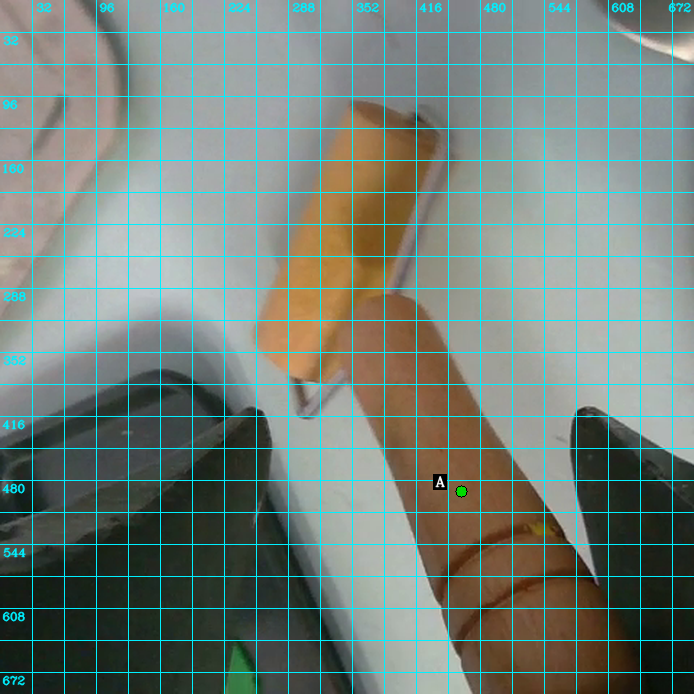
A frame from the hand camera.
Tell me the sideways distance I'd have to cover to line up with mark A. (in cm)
0.8 centimeters right.
